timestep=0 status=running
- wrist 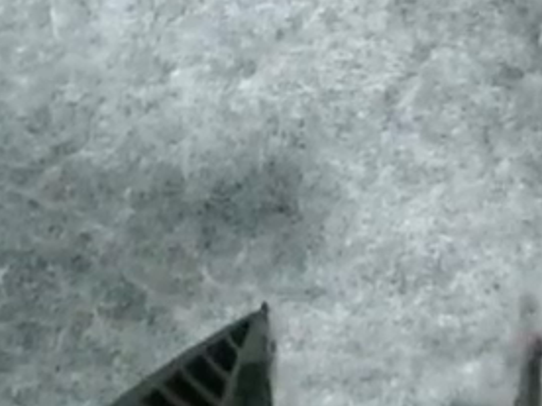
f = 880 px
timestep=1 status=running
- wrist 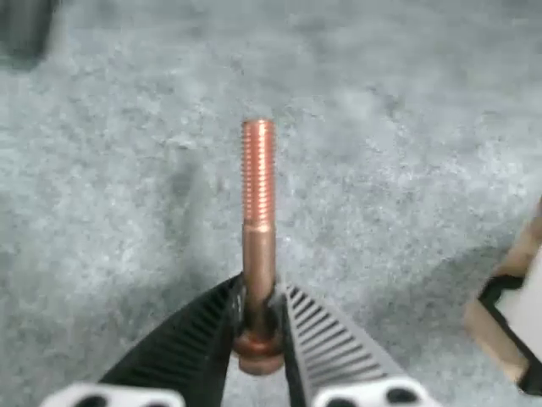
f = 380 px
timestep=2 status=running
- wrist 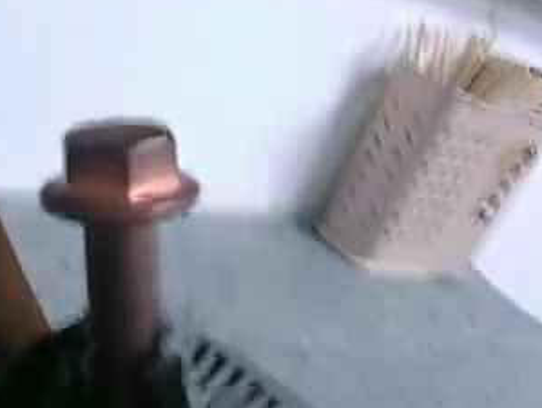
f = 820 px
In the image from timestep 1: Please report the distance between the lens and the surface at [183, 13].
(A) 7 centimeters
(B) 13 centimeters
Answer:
B
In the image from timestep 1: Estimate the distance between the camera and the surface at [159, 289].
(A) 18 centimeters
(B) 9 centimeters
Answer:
A
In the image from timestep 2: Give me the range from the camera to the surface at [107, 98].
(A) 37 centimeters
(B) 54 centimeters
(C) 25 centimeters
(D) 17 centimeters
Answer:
B
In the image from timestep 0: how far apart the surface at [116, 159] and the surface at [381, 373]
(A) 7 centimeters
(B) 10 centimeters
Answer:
A
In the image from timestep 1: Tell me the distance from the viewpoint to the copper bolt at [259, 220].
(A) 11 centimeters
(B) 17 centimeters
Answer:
A
